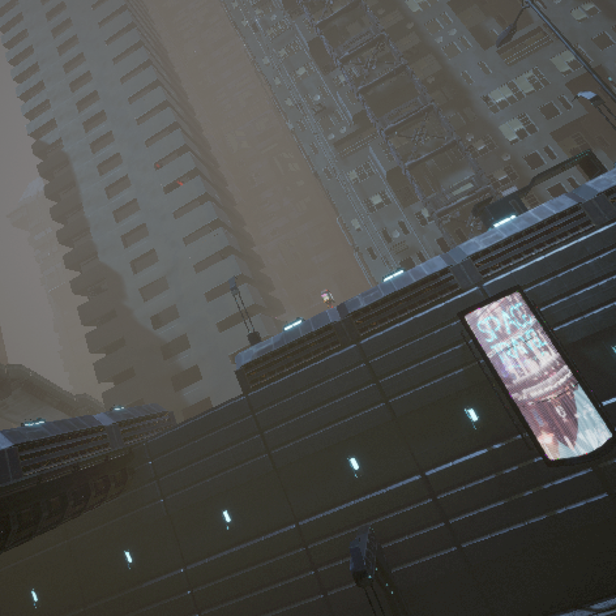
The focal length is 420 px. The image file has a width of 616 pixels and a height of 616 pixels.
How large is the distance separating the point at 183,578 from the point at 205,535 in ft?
6.90

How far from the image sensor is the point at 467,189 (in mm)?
31407

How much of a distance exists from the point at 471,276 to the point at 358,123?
22.5m

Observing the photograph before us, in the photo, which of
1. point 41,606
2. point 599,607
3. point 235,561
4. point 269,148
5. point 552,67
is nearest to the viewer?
point 599,607

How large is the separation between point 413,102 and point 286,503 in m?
29.9

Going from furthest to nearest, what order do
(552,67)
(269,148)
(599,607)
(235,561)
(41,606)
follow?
(269,148) → (552,67) → (41,606) → (235,561) → (599,607)

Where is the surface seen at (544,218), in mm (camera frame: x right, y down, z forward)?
(10391, -4081, 19494)

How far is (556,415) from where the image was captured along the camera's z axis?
61.1 ft

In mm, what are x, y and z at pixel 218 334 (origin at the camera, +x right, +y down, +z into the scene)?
(-8031, 2244, 36501)

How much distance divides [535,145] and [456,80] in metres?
8.48

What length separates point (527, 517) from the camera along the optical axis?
59.5ft

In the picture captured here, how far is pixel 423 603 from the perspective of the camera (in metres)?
18.6

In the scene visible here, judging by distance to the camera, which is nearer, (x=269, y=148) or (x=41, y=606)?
(x=41, y=606)

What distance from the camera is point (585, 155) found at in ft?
72.3

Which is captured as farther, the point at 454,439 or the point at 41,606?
the point at 41,606

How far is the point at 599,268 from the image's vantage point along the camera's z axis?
18.5 m

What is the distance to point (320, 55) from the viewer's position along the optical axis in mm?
38806

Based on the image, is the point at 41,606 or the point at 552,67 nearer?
the point at 41,606

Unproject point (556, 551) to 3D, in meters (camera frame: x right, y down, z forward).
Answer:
(9.31, 9.14, 17.98)

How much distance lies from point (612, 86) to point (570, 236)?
23.6 m

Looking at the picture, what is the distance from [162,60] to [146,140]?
1742cm

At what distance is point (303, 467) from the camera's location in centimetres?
2010

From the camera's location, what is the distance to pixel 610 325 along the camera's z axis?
59.8ft
